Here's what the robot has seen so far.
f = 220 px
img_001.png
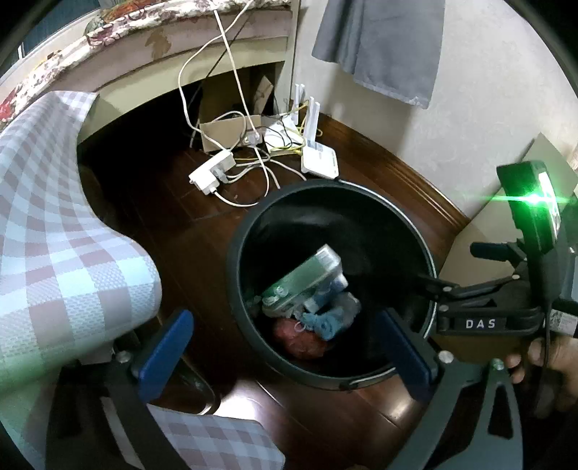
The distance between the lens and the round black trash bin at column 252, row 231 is 246 millimetres.
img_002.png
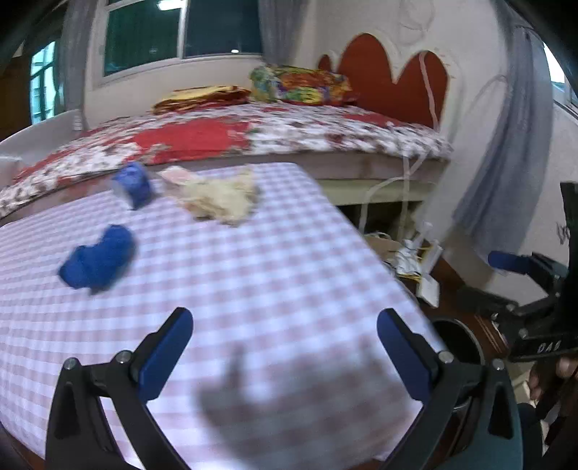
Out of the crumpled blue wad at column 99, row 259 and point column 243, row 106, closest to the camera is the crumpled blue wad at column 99, row 259.
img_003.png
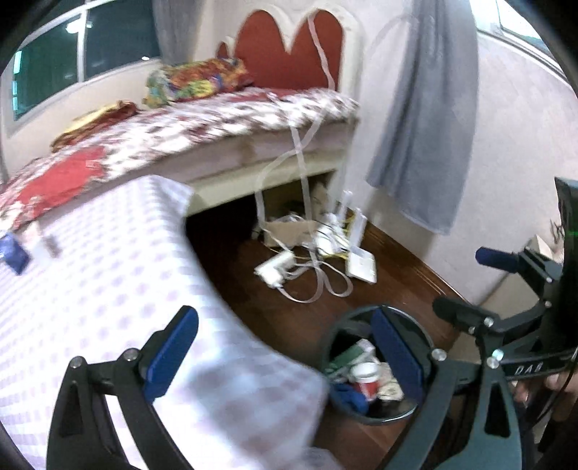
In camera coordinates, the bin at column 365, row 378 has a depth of 406 millimetres.
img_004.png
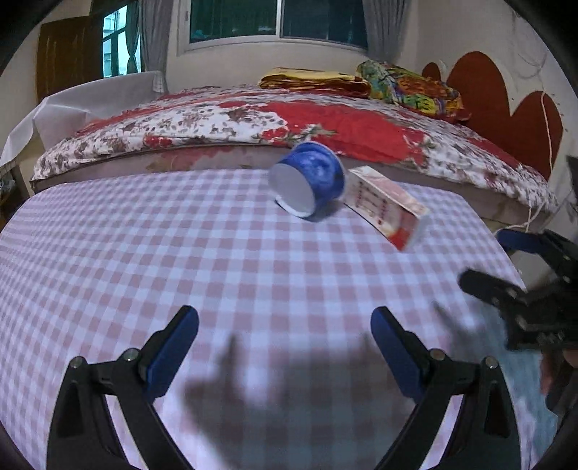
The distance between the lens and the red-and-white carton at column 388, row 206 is 219 millimetres.
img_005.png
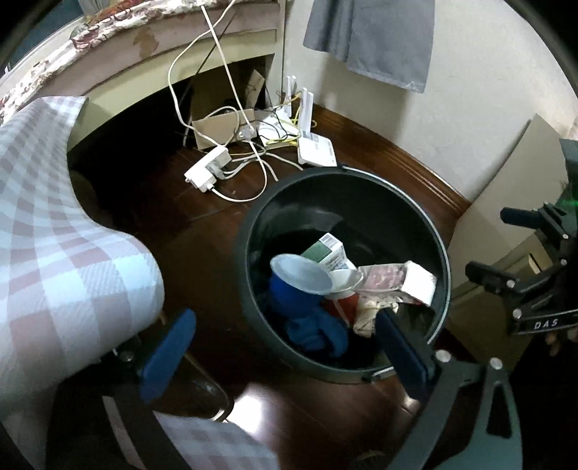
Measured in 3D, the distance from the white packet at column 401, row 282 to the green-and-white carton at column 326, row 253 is 152 millimetres.
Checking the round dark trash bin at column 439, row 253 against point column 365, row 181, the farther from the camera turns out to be point column 365, row 181.
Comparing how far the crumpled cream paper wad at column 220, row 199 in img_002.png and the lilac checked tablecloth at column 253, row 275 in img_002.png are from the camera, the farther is the crumpled cream paper wad.
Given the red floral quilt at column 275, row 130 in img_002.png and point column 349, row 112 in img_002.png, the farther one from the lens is point column 349, row 112 in img_002.png.
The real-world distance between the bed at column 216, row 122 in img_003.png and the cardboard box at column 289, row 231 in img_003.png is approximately 475 millimetres.
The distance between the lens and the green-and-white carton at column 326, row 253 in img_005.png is 346 millimetres.
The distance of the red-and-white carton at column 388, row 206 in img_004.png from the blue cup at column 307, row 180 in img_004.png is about 94 millimetres.
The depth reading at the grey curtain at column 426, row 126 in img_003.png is 398 millimetres.
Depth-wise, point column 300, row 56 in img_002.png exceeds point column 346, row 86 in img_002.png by 427 millimetres.
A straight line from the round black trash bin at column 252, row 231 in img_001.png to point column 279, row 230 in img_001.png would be 71 millimetres long.
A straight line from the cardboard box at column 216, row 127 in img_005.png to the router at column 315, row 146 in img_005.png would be 303 millimetres long.
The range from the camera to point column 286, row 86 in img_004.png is 804 millimetres.
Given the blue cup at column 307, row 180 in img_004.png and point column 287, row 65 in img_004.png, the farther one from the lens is point column 287, row 65 in img_004.png.
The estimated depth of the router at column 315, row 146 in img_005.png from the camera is 593 millimetres.
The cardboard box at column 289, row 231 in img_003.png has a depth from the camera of 824 millimetres.
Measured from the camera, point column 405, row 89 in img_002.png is 753 millimetres away.
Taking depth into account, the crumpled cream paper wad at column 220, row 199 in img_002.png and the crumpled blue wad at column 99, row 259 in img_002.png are 180 millimetres apart.
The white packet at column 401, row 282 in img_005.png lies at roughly 207 millimetres from the camera.
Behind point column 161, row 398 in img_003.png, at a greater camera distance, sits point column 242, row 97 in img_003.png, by 658 millimetres.
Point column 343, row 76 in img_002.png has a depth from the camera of 1096 millimetres.
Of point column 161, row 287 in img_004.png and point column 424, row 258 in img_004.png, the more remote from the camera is point column 424, row 258 in img_004.png.
